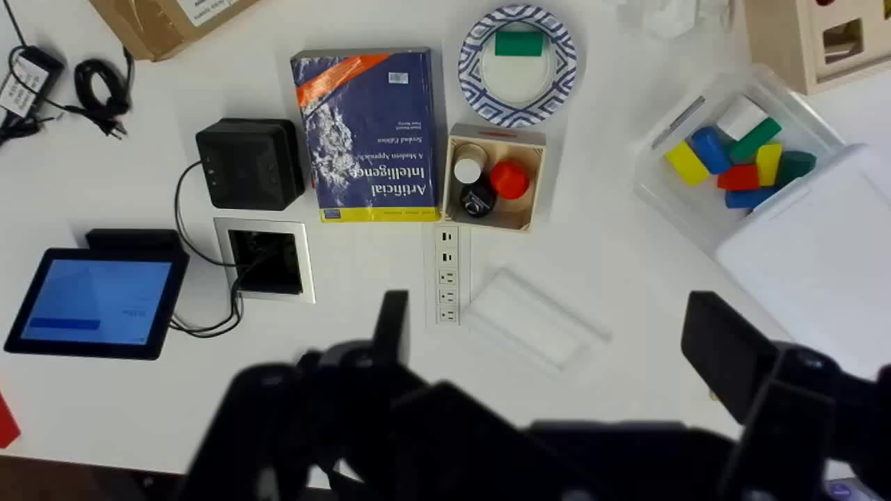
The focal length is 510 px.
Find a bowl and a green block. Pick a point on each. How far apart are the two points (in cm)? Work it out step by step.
Bowl: at (474, 65), depth ≈ 67.1 cm
Green block: at (519, 44), depth ≈ 64.0 cm
Offset in the image plane ≈ 5.7 cm
Depth offset = 67.1 − 64.0 = 3.1 cm
Distance = √(offset in the image plane² + depth offset²) = √(5.7² + 3.1²) = 6.5 cm
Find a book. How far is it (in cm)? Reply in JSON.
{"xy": [369, 138], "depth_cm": 70.7}
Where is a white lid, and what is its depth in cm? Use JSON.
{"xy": [814, 261], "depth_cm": 63.0}
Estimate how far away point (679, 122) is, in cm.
68.8
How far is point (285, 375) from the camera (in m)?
0.109
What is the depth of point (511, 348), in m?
0.909
